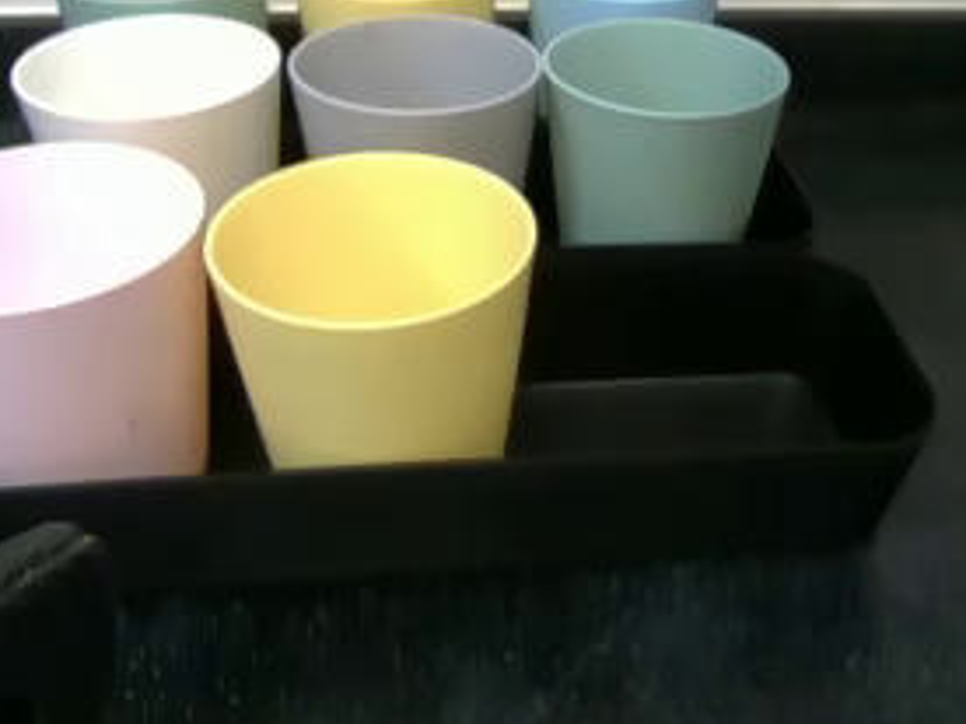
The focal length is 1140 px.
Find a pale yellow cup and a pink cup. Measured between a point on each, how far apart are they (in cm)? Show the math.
Pale yellow cup: pixel (372, 246), depth ≈ 29.3 cm
Pink cup: pixel (22, 260), depth ≈ 27.8 cm
Offset across the image ≈ 8.4 cm
Depth offset = 29.3 - 27.8 = 1.5 cm
Straight-line distance = sqrt(offset across the image^2 + depth offset^2) = sqrt(8.4^2 + 1.5^2) = 8.5 cm
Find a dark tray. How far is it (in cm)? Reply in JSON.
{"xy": [722, 400], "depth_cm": 34.5}
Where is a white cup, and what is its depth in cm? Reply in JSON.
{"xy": [162, 78], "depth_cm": 35.4}
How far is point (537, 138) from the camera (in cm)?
36.5
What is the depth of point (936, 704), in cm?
26.1
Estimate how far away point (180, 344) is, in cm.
26.3
